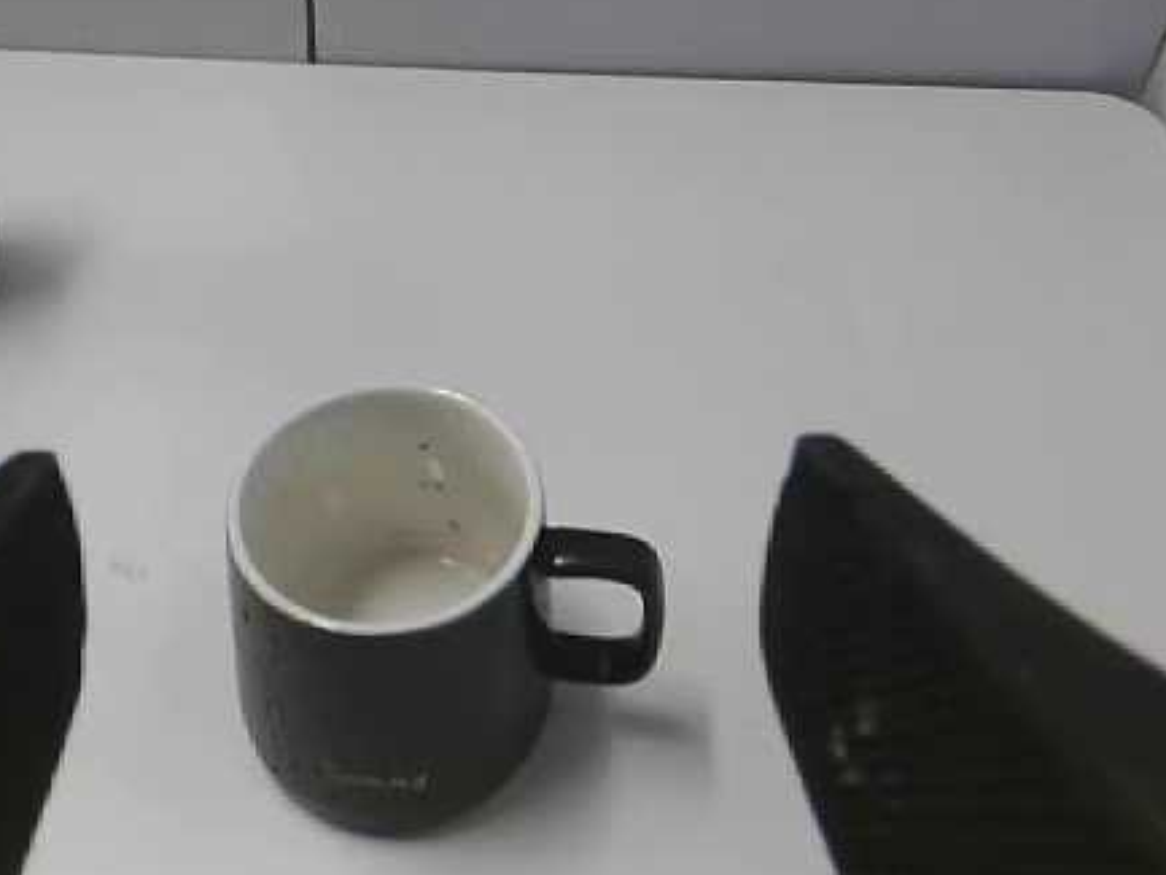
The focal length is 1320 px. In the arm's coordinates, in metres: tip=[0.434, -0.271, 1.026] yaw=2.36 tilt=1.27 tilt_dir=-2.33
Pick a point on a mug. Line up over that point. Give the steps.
Mug: at (394, 547)
Spot straight below the gripper: below the picture
Error right in the picture: about -0.021 m
Error up in the picture: about 0.166 m
Picture right, in the arm's axes = (cos(yaw), sin(yaw)) = (cos(2.36), sin(2.36)) = (-0.710, 0.704)
Picture up, in the arm's axes = (-sin(yaw), cos(yaw)) = (-0.704, -0.710)
Move = error right * picture right + error up * picture up = -0.021 * (-0.710, 0.704) + 0.166 * (-0.704, -0.710) = (-0.102, -0.133) m
Target = tip + move = (0.434, -0.271) + (-0.102, -0.133) = (0.332, -0.404) m
Distance to move = sqrt((-0.102)^2 + (-0.133)^2) = 0.168 m
Lined up already (within 0.02 m)? 0.168 >= 0.02, so no
